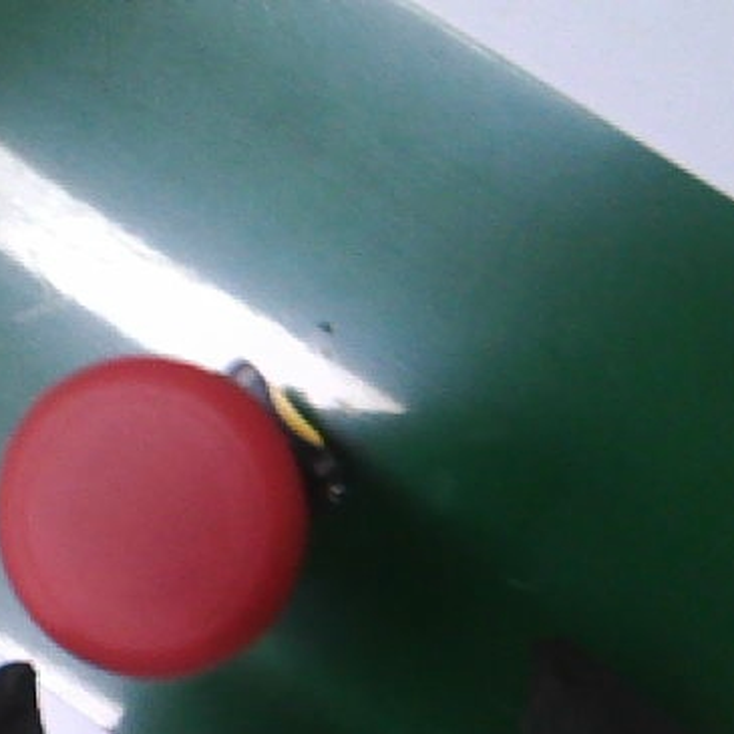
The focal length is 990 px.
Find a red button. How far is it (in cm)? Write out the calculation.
Position in the image: (153, 513)
Edges: (151, 358), (151, 674)
Size in pixels = 674 - 358 = 316 px
True size ~ 3.6 cm
Distance from the camera = focal length * true size / size in pixels = 990 * 3.6 / 316 = 11.3 cm
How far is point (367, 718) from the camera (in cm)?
18.8
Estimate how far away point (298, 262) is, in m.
0.188
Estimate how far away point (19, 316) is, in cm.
19.3
